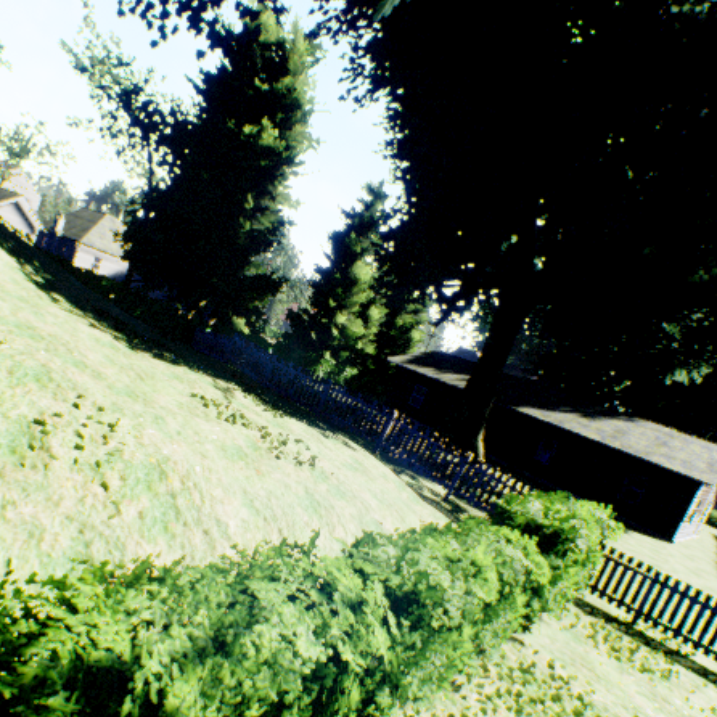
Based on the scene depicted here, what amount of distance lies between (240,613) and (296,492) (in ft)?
17.5

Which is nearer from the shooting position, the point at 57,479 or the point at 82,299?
the point at 57,479

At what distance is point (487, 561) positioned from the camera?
577 cm

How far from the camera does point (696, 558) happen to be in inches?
1013

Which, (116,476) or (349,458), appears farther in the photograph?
(349,458)

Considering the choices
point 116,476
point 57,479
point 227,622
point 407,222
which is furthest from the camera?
point 407,222

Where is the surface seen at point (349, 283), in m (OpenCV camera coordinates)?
(-0.91, -5.86, 42.86)

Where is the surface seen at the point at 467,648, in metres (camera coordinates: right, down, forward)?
(1.25, 3.38, 5.76)

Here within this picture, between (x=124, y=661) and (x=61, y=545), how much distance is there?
10.1ft

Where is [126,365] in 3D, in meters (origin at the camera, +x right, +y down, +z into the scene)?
(-4.26, 0.16, 9.10)

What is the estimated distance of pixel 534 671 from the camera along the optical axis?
24.6 ft

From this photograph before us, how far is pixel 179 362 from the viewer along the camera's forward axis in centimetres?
1191

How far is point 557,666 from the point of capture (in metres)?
8.02

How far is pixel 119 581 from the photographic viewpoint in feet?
9.70

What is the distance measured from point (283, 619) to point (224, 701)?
551 mm

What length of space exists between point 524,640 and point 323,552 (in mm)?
3935

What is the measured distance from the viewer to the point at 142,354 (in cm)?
1092

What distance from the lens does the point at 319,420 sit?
15666 mm

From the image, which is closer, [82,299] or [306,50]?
[82,299]

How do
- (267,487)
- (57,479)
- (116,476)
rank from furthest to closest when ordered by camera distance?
(267,487)
(116,476)
(57,479)

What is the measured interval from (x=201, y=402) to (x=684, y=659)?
36.7 feet

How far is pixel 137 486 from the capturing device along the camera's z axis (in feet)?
19.0

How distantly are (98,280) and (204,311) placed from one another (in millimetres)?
9354
